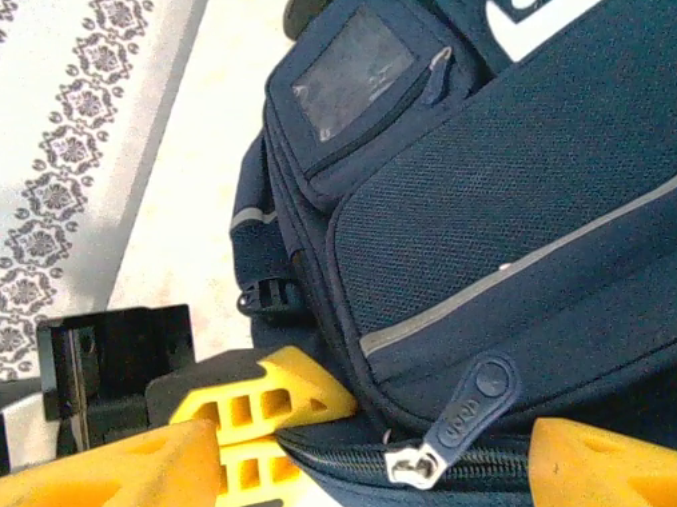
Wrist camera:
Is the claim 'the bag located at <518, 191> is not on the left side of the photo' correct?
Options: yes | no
yes
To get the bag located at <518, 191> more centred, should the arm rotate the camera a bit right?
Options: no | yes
yes
